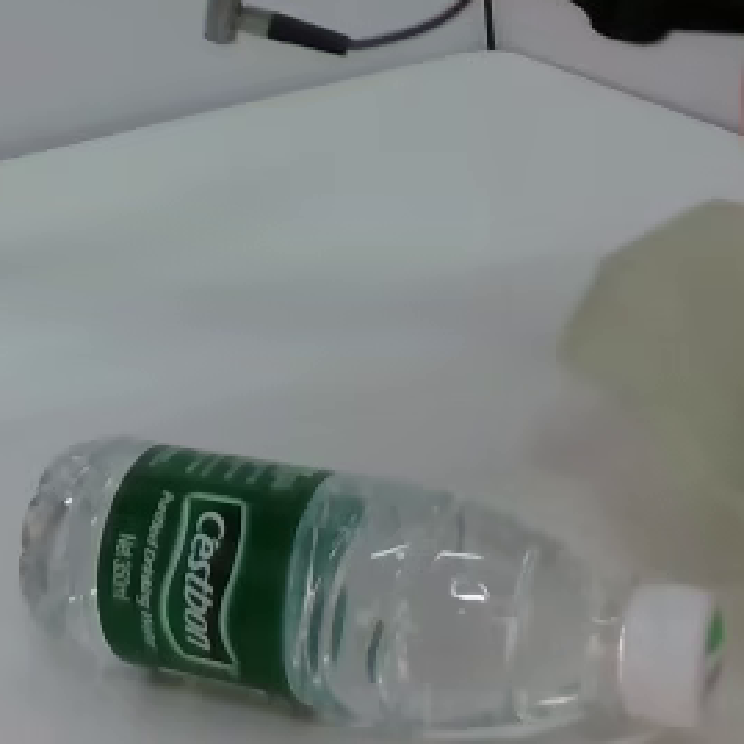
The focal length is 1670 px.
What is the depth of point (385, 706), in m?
0.412
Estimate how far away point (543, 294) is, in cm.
66.6
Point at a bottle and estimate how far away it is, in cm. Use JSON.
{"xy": [349, 596], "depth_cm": 41.0}
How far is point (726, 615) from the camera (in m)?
0.458
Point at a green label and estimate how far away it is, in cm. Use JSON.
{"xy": [203, 524], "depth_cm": 42.9}
